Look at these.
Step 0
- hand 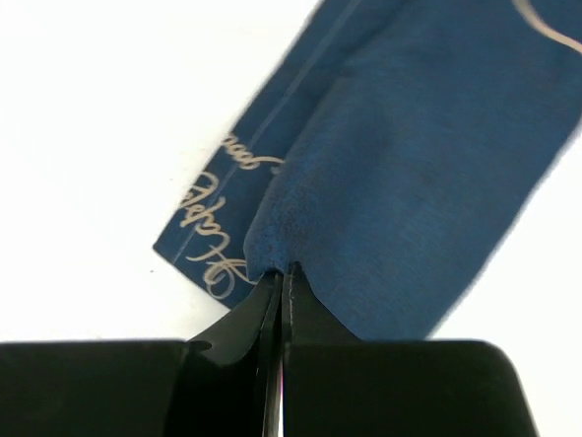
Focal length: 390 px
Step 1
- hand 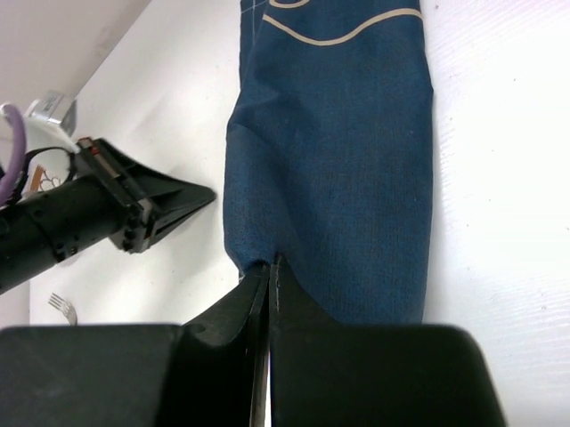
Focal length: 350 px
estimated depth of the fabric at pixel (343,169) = 25 cm
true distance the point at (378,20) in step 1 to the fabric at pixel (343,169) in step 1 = 13 cm
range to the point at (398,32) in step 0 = 26 cm
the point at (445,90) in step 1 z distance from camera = 24 cm
